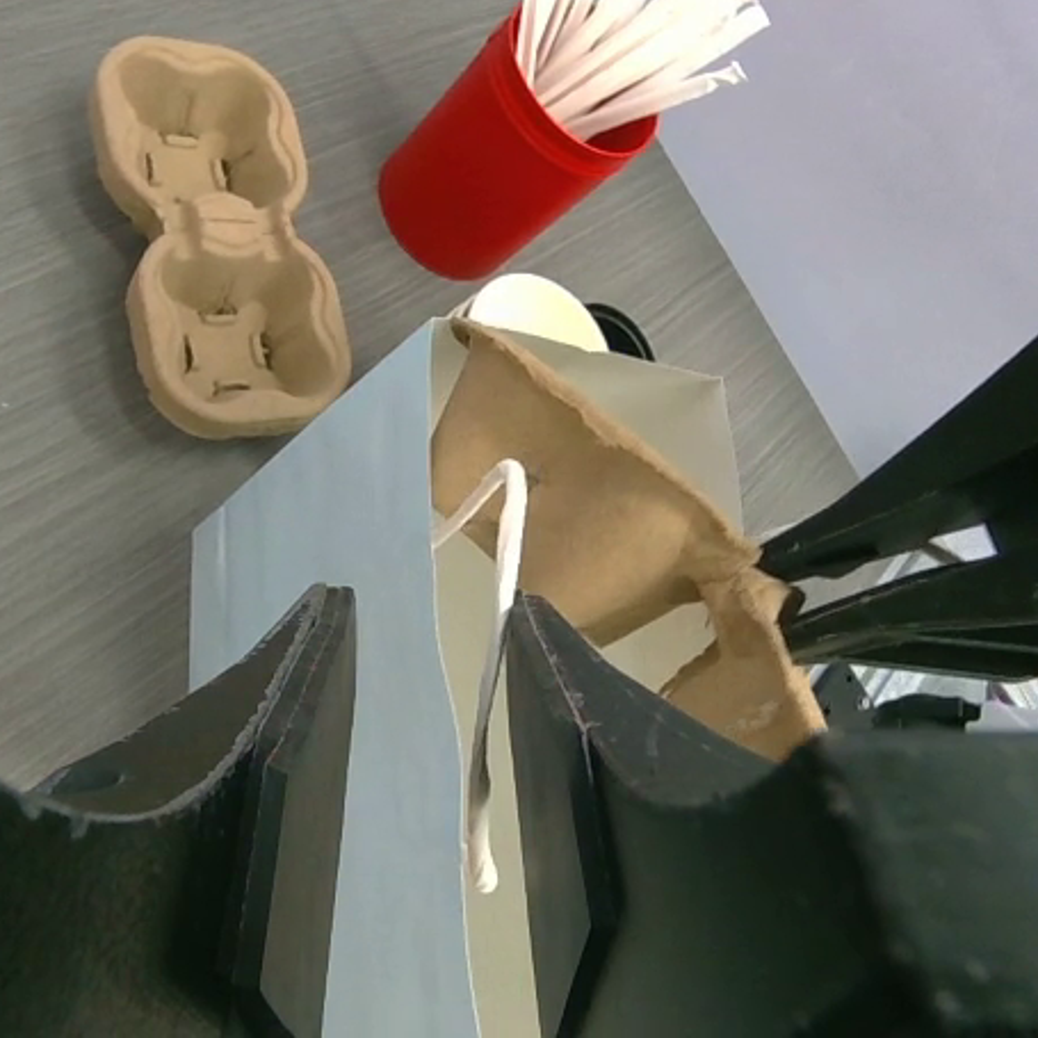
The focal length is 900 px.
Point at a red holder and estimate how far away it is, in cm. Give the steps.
Pixel: (487, 169)
Endpoints: (436, 105), (562, 210)
Size in the image = √((562 − 436)² + (210 − 105)²) = 164 px
Physical size ≈ 9.8 cm
Depth = focal length × physical size ÷ size in the image = 900 × 9.8 ÷ 164 = 53.8 cm
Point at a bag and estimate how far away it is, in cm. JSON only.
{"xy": [416, 626], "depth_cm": 24.9}
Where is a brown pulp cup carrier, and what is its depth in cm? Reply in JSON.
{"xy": [233, 313], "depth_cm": 49.1}
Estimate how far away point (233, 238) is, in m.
0.455
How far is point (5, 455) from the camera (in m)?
0.433
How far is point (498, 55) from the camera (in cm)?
48.0
